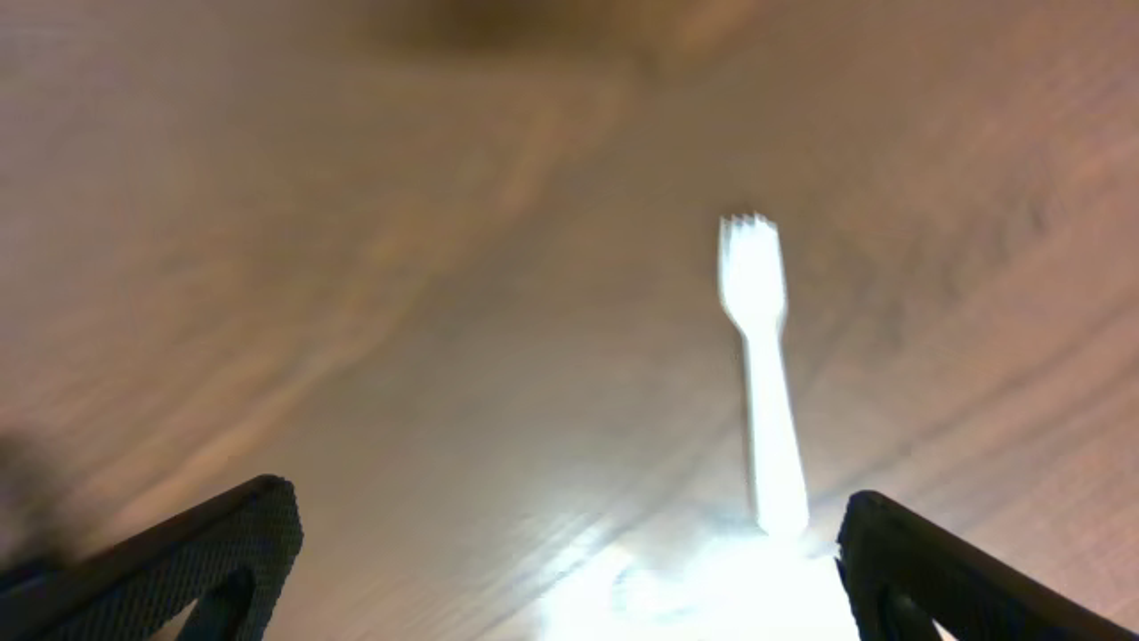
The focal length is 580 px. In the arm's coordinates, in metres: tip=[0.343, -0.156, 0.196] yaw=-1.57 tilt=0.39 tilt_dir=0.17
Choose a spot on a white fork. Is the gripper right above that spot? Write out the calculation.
White fork: pixel (766, 381)
Going straight down, the gripper lands at: (593, 367)
Gap right in the image ≈ 0.087 m
Gap up in the image ≈ -0.006 m
Image right, in the arm's axes = (cos(yaw), sin(yaw)) = (cos(-1.57), sin(-1.57)) = (0.001, -1.000)
Image up, in the arm's axes = (-sin(yaw), cos(yaw)) = (1.000, 0.001)
Move = gap right · image right + gap up · image up = 0.087 · (0.001, -1.000) + (-0.006) · (1.000, 0.001) = (-0.006, -0.087) m
Goal = tip + move = (0.343, -0.156) + (-0.006, -0.087) = (0.337, -0.243) m
Distance to move = √((-0.006)² + (-0.087)²) = 0.087 m
Lined up (within 0.02 m)? 0.087 ≥ 0.02, so no
